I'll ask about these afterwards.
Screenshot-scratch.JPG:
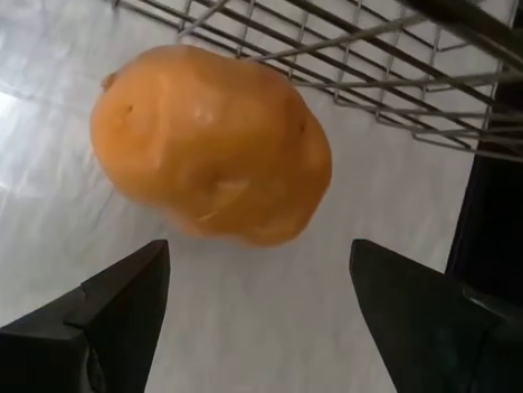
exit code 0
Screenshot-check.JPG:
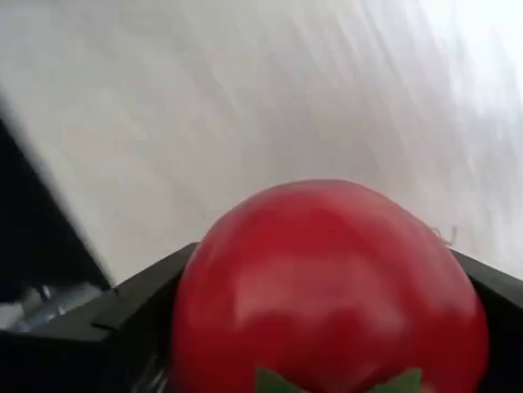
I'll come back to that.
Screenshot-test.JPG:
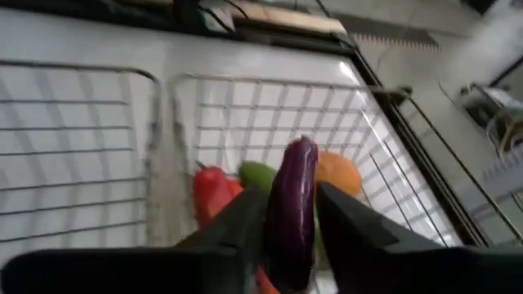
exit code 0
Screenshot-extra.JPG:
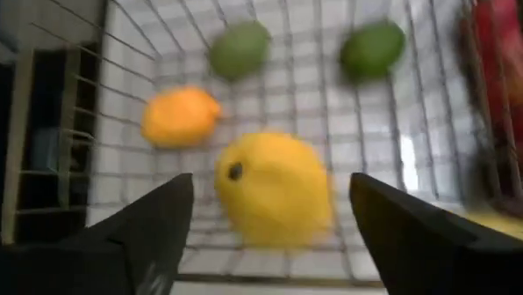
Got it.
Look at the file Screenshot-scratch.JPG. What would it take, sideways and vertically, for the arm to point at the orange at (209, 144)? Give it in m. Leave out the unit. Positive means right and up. -0.015, 0.033
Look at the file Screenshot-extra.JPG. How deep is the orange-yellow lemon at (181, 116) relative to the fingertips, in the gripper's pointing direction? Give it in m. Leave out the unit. 0.123
